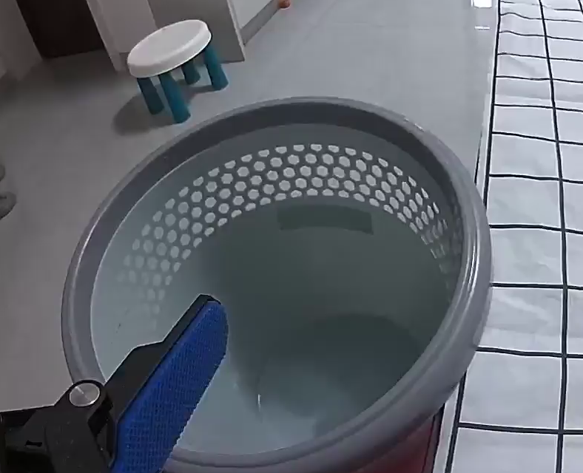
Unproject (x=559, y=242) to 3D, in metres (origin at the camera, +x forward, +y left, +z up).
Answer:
(0.215, -0.144, -0.006)

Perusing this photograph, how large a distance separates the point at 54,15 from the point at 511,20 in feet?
7.347

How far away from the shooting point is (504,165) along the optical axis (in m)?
0.258

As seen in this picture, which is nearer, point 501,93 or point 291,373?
point 501,93

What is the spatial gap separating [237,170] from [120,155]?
98.9 cm

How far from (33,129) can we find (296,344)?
1.592 meters

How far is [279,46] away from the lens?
1.397 m

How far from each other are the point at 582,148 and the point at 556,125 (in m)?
0.029

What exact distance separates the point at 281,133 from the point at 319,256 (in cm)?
12.9

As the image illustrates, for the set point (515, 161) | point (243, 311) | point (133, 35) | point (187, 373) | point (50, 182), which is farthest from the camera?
point (133, 35)

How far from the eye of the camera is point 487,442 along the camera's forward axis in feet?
0.552

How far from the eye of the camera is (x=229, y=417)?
40.7cm

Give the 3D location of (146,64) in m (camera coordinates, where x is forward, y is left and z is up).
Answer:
(1.112, 0.407, 0.433)

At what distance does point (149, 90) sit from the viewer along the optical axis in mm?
1271

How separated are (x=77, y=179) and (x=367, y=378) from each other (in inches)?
43.22

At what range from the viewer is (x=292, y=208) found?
0.393 meters

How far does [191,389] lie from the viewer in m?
0.103

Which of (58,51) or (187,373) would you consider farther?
(58,51)

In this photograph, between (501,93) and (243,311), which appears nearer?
(501,93)

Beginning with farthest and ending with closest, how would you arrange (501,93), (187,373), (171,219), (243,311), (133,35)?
(133,35)
(243,311)
(171,219)
(501,93)
(187,373)

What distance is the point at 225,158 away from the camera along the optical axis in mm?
354

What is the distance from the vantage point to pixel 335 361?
45.1 centimetres

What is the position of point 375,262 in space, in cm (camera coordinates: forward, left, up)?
(40.2, -7.4, -2.4)
